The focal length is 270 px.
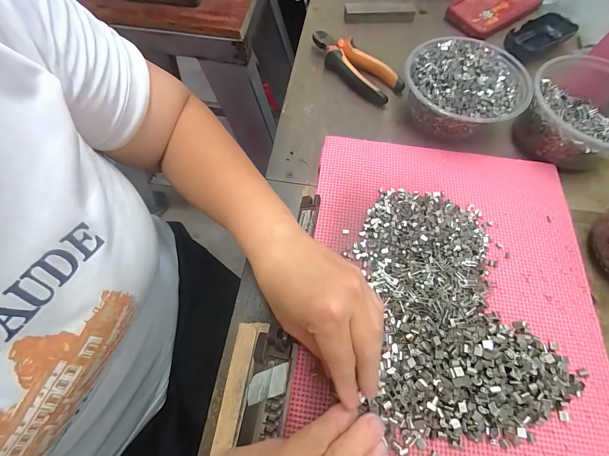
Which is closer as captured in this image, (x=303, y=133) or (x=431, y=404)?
(x=431, y=404)

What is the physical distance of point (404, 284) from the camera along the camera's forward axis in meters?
0.243

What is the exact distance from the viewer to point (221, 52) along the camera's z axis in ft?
1.723

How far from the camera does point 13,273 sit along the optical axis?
0.509 feet

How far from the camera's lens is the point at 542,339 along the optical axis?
0.776 ft

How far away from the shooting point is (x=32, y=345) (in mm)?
165

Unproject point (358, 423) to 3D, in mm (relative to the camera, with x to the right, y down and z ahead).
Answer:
(38, 140, 196)

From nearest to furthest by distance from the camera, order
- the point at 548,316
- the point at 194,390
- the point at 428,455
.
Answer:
the point at 428,455
the point at 548,316
the point at 194,390

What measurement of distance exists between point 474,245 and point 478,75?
0.599 ft

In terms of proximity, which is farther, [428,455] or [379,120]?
[379,120]

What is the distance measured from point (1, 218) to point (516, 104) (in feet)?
1.438

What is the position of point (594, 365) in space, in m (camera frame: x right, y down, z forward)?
(0.243, 0.115, 0.230)

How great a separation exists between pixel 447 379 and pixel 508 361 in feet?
0.161

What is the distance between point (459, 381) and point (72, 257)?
0.920ft

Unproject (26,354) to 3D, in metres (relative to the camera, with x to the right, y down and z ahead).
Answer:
(-0.165, 0.075, 0.163)

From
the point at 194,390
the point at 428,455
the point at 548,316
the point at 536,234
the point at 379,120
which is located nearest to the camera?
the point at 428,455

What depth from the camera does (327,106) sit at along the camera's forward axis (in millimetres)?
366

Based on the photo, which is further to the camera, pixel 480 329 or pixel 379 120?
pixel 379 120

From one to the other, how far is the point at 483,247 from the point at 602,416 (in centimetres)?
15.2

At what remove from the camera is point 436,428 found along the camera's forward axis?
0.208m

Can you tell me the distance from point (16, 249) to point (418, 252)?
0.284 m

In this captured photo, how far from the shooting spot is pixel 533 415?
208 millimetres

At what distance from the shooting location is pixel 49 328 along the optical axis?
17.0 centimetres
